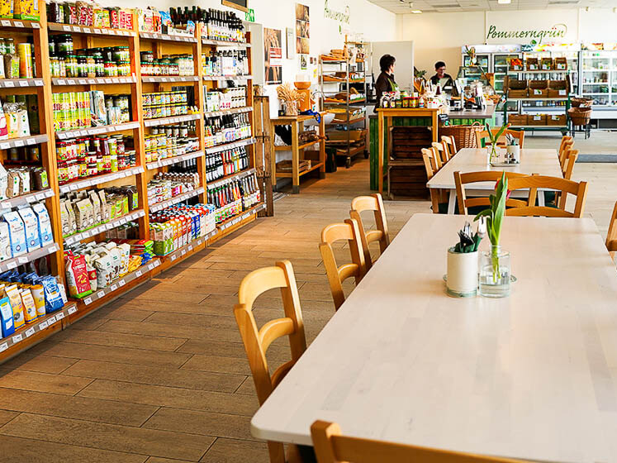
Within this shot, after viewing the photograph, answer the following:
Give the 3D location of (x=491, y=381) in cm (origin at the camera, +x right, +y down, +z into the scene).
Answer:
(43, 35, 178)

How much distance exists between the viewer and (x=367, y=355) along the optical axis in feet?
6.40

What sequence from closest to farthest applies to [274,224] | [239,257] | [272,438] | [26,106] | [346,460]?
[346,460] → [272,438] → [26,106] → [239,257] → [274,224]

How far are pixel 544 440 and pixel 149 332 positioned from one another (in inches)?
133

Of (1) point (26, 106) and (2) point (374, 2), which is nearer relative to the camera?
(1) point (26, 106)

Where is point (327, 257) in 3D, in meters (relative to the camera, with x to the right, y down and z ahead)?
(0.07, 0.10, 2.76)

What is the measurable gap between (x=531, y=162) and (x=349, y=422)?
4.94m

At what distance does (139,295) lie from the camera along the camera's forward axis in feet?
17.6

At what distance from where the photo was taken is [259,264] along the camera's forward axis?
20.0 ft

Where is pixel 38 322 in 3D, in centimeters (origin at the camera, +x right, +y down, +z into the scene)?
(-152, 52, 423)

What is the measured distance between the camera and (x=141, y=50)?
625 centimetres

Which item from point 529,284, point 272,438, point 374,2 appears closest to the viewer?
point 272,438

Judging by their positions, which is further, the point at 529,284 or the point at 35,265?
the point at 35,265

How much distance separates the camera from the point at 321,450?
1.22 meters

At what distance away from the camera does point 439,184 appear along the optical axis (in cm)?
495

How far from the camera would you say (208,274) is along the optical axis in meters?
5.86

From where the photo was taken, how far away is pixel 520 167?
5782 millimetres

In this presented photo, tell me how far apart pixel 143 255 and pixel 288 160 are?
531cm

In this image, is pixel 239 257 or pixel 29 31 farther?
pixel 239 257

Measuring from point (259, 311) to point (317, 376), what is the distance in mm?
3100

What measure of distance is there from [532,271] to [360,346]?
0.99 meters

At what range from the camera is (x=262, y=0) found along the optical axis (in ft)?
31.6

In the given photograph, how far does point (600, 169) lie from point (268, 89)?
558 cm
